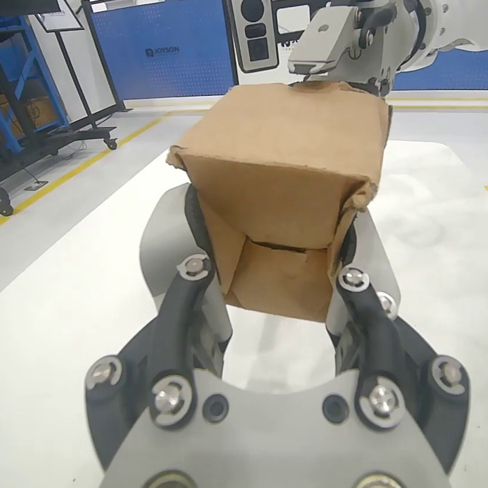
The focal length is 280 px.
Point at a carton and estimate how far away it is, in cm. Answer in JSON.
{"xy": [285, 155], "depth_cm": 10.1}
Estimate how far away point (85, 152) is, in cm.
229.2
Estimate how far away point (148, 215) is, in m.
0.40
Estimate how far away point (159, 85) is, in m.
3.10
